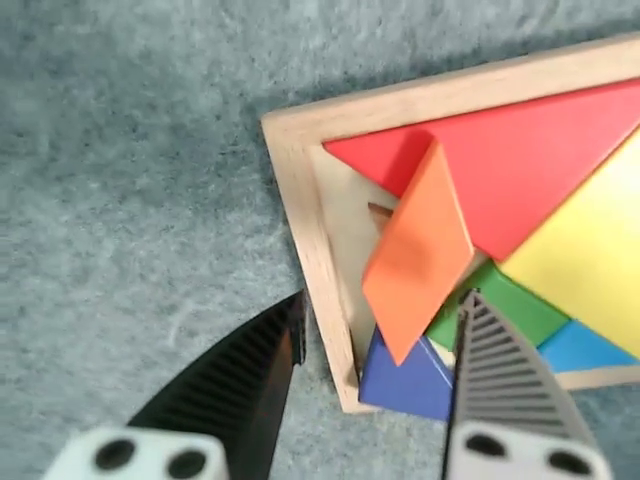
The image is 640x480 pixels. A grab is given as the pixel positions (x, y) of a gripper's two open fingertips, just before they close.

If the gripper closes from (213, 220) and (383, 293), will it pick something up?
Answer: No

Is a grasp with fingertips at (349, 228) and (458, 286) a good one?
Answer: Yes

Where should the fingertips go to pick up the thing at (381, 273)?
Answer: [[338, 225], [480, 283]]

